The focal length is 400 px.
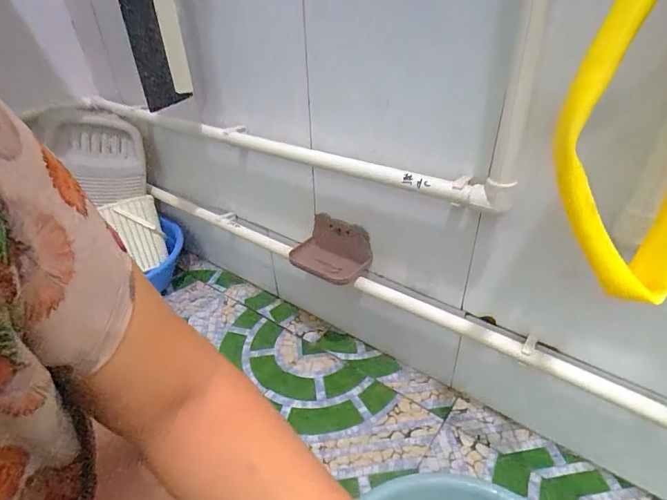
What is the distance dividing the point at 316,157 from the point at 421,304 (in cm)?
28.4

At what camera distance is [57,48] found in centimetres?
92.2

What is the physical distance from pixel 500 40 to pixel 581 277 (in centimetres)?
33.3

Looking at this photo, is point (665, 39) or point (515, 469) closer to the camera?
point (665, 39)

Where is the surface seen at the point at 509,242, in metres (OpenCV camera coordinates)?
(0.243, -0.011, 0.553)

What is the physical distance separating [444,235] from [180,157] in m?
0.60

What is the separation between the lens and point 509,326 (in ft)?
2.02

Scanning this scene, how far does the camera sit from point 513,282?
58.5 centimetres

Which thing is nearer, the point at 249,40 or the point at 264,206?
the point at 249,40

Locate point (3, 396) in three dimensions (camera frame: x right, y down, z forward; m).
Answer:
(-0.134, 0.059, 0.163)

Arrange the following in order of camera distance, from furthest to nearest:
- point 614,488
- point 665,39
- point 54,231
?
point 614,488 > point 665,39 > point 54,231

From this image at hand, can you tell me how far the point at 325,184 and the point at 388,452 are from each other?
455 millimetres

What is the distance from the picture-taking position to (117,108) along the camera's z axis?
35.40 inches

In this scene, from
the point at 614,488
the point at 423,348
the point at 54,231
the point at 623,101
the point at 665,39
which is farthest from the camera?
the point at 423,348

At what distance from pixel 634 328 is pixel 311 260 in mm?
477

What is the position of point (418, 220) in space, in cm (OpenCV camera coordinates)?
(13.6, -4.7, 63.9)

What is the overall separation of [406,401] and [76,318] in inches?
24.97

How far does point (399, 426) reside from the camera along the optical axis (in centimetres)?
69.6

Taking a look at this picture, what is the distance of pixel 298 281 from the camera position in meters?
0.90

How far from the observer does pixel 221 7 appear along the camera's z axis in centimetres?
68.8

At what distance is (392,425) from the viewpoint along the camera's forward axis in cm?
69.8

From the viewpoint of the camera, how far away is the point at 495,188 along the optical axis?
0.47 meters

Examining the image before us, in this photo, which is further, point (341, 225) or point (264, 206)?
point (264, 206)
